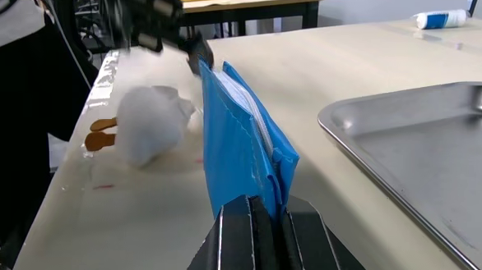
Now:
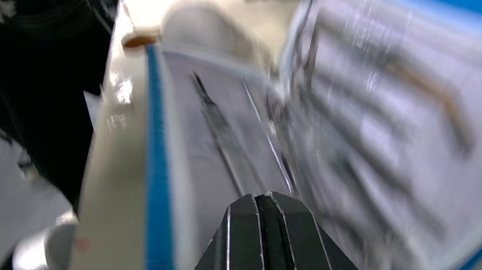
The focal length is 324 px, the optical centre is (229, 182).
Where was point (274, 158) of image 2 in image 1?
hidden
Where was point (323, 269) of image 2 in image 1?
on the gripper
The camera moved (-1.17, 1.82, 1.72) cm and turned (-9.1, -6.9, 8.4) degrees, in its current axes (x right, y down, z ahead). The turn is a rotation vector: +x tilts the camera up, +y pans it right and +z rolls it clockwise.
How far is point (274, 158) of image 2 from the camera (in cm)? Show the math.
Same point in image 1: hidden, so can't triangulate
Depth ≈ 14.7 cm
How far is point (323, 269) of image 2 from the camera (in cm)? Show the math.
Same point in image 1: it moves with the camera, so can't triangulate
Depth ≈ 6.1 cm
